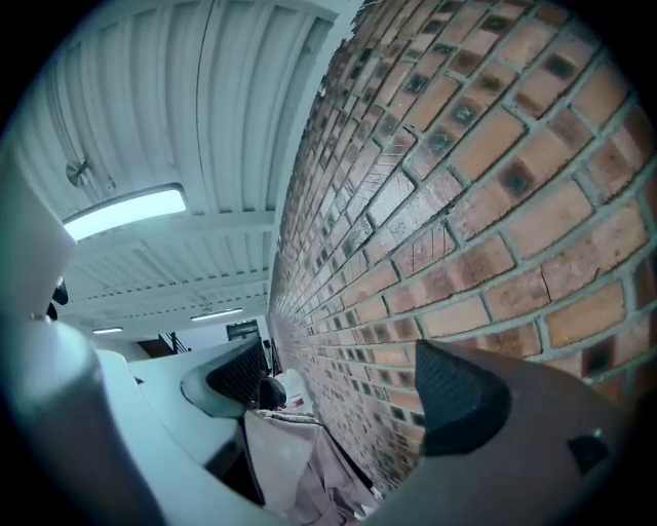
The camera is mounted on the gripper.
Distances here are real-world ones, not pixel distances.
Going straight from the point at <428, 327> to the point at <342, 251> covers 29.9 centimetres.
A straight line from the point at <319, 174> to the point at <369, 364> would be 64.7 centimetres long.
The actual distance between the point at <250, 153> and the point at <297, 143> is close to 55.9 centimetres.
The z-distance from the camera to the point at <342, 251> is 45.4 centimetres.
